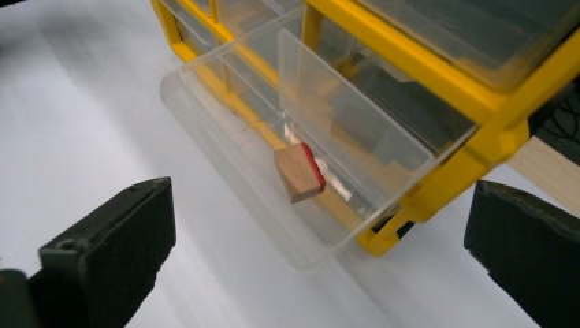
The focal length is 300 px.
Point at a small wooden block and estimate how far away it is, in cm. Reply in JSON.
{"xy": [297, 167], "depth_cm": 19.7}
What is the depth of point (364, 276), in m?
0.296
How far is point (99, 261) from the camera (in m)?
0.056
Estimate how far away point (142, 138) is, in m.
0.364
